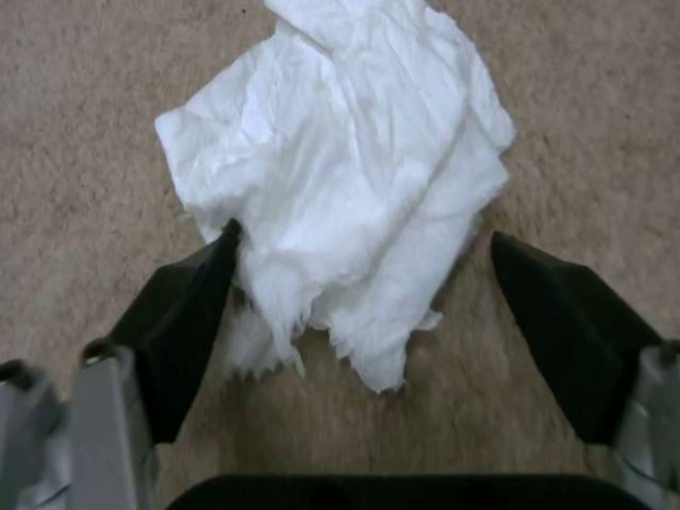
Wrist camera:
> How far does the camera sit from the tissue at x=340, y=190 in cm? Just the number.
12.1
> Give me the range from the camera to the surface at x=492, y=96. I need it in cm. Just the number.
12.9
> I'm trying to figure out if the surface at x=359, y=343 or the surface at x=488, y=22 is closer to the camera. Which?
surface at x=359, y=343
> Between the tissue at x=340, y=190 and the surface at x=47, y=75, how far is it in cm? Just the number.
15.4
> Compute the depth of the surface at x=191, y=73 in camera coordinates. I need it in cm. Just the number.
16.0
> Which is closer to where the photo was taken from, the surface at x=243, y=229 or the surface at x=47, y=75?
surface at x=243, y=229
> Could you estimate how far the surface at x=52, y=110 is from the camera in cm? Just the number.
15.9
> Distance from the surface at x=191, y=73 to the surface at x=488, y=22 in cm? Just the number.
13.8
